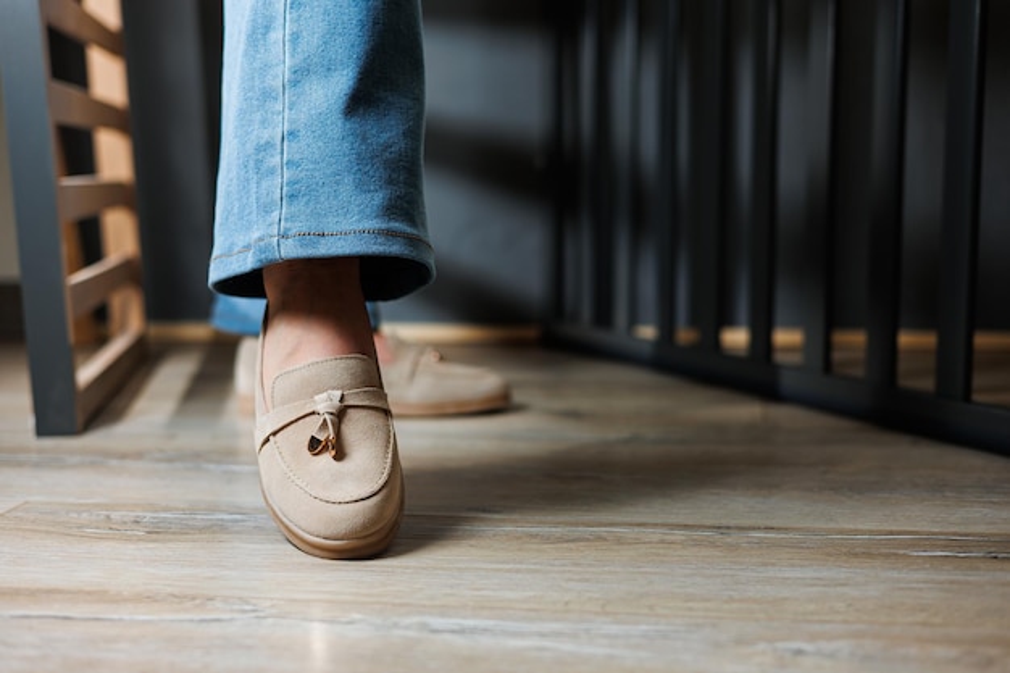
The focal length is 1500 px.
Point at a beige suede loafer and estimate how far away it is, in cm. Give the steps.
Position in the image: (405, 381)
Endpoints: (234, 368), (509, 391)
Span in pixels = √((509 - 234)² + (391 - 368)²) = 276 px
True span ≈ 26.7 cm
Distance = focal length · true span / span in pixels = 1500 · 26.7 / 276 = 145.1 cm
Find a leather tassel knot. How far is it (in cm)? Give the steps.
Position in the image: (326, 423)
Endpoints: (323, 452), (331, 391)
Span in pixels = √((331 - 323)² + (452 - 391)²) = 62 px
True span ≈ 4.2 cm
Distance = focal length · true span / span in pixels = 1500 · 4.2 / 62 = 101.6 cm
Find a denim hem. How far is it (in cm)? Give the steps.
Position in the image: (370, 246)
Endpoints: (210, 265), (433, 259)
Span in pixels = √((433 - 210)² + (265 - 259)²) = 223 px
True span ≈ 15.1 cm
Distance = focal length · true span / span in pixels = 1500 · 15.1 / 223 = 101.6 cm
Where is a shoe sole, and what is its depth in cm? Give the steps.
Position in the image: (338, 544)
Endpoints: (281, 531), (391, 541)
Span in pixels = √((391 - 281)² + (541 - 531)²) = 110 px
True span ≈ 7.3 cm
Distance = focal length · true span / span in pixels = 1500 · 7.3 / 110 = 99.5 cm
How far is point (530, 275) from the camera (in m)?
2.049
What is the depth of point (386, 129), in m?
0.989
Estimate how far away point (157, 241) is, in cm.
201.9
